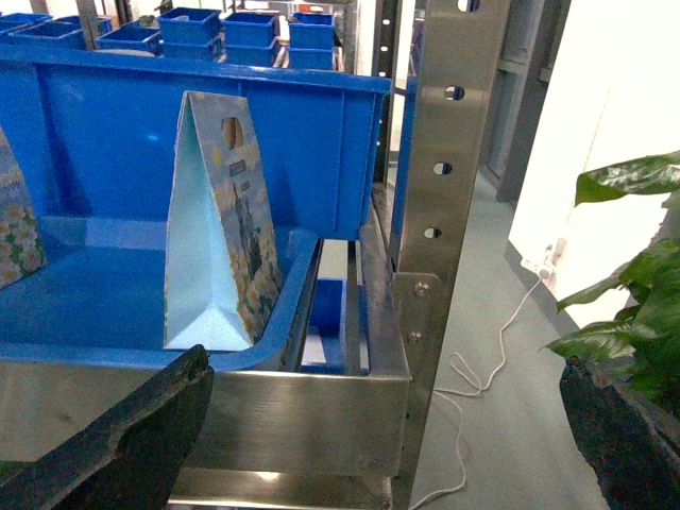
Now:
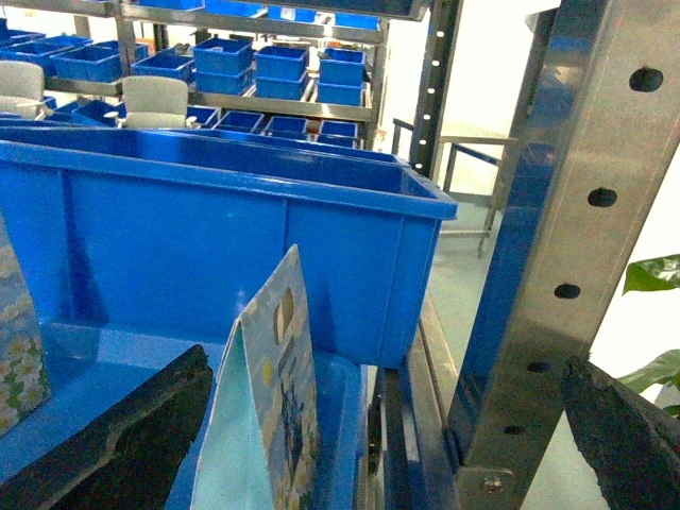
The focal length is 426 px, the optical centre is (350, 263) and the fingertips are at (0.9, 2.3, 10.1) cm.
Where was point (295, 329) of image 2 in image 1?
[246, 158]
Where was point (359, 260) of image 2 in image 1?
[310, 138]
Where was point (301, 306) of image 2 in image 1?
[251, 145]
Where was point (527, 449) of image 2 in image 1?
[446, 251]
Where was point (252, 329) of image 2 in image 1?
[199, 109]
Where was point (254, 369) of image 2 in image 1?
[203, 139]
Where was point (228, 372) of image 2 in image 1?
[184, 142]
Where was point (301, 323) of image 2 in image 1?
[253, 160]
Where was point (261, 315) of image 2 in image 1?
[209, 107]
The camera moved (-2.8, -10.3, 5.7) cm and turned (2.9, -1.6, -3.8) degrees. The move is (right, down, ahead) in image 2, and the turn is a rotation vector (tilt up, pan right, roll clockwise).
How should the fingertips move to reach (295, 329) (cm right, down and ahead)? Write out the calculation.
Match in image 1: (246, 158)
Lens distortion: small
Corrected for the turn = (246, 158) rotated by (-2.9, 1.6, 3.8) degrees = (266, 175)
Shift in y = 175 - 329 = -154 px
Pixels from centre = 175 - 263 = -88 px
Depth = (focal length * move down - pixels from centre * move ahead) / shift = (426 * (-10.3) - (-88) * 5.7) / (-154) = (-4387.8 - (-501.6)) / (-154) = -3886.2 / (-154) = 25.2 cm
Right of the camera = (x - centre x) * depth / focal length = (295 - 350) * 25.2 / 426 = -3.3 cm
Down from the camera = (y - centre y) * depth / focal length = (329 - 263) * 25.2 / 426 = 3.9 cm
From the fingertips = (right, down, depth) - fingertips = (-3.3, 3.9, 25.2) - (0.9, 2.3, 10.1) = (-4.2, 1.6, 15.1) cm
If I closed now, would that point be between the fingertips? no
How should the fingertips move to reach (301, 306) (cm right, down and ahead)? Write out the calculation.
Match in image 1: (251, 145)
Lens distortion: small
Corrected for the turn = (251, 145) rotated by (-2.9, 1.6, 3.8) degrees = (272, 163)
Shift in y = 163 - 306 = -143 px
Pixels from centre = 163 - 263 = -100 px
Depth = (focal length * move down - pixels from centre * move ahead) / shift = (426 * (-10.3) - (-100) * 5.7) / (-143) = (-4387.8 - (-570)) / (-143) = -3817.8 / (-143) = 26.7 cm
Right of the camera = (x - centre x) * depth / focal length = (301 - 350) * 26.7 / 426 = -3.1 cm
Down from the camera = (y - centre y) * depth / focal length = (306 - 263) * 26.7 / 426 = 2.7 cm
From the fingertips = (right, down, depth) - fingertips = (-3.1, 2.7, 26.7) - (0.9, 2.3, 10.1) = (-4.0, 0.4, 16.6) cm
If I closed now, would that point be between the fingertips? no
